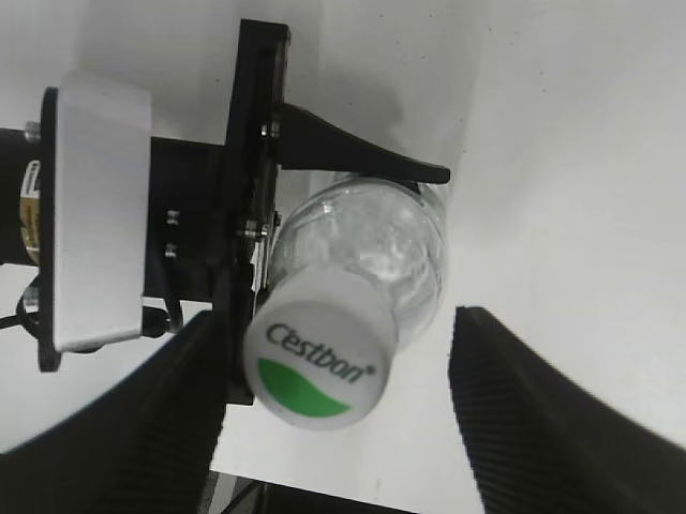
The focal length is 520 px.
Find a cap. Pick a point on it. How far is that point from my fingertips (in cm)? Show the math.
Where the fingertips would meet: pixel (340, 347), depth ≈ 12.1 cm
Cap: pixel (319, 345), depth ≈ 10.7 cm
Forward = object depth - fingertip depth = 10.7 - 12.1 = -1.4 cm
Right of the fingertips ≈ -0.4 cm
Down from the fingertips ≈ -0.3 cm
Distance = sqrt(forward^2 + right^2 + down^2) = sqrt((-1.4)^2 + (-0.4)^2 + (-0.3)^2) = 1.5 cm
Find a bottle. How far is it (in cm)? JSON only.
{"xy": [332, 368], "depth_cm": 10.7}
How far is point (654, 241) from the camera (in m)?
0.259
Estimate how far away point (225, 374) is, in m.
0.118
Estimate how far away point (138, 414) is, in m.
0.077
